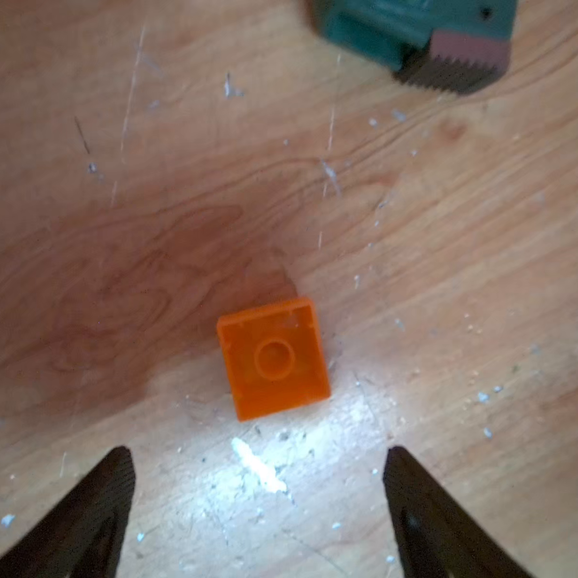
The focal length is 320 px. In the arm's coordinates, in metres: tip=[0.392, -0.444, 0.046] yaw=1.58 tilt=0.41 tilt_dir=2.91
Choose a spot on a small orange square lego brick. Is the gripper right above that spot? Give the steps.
Small orange square lego brick: at (274, 358)
Where the gripper would land: (250, 421)
Gap right in the image ~ 0.007 m
Gap up in the image ~ 0.026 m
Image right, in the arm's axes = (cos(yaw), sin(yaw)) = (cos(1.58), sin(1.58)) = (-0.009, 1.000)
Image up, in the arm's axes = (-sin(yaw), cos(yaw)) = (-1.000, -0.009)
Move = gap right * image right + gap up * image up = 0.007 * (-0.009, 1.000) + 0.026 * (-1.000, -0.009) = (-0.026, 0.007) m
Goal = tip + move = (0.392, -0.444) + (-0.026, 0.007) = (0.366, -0.437) m
Length of the move = sqrt((-0.026)**2 + 0.007**2) = 0.027 m
Lined up (within 0.02 m)? 0.027 >= 0.02, so no
